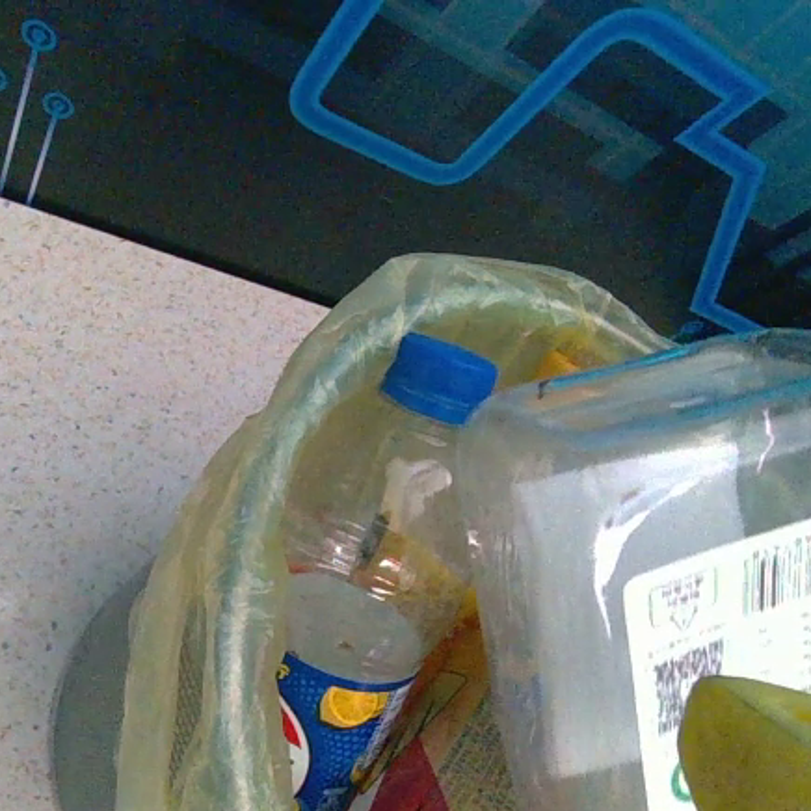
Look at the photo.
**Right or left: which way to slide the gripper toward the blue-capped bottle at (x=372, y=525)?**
Right.

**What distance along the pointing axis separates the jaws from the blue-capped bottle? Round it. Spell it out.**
Five inches.

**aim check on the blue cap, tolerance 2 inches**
Yes.

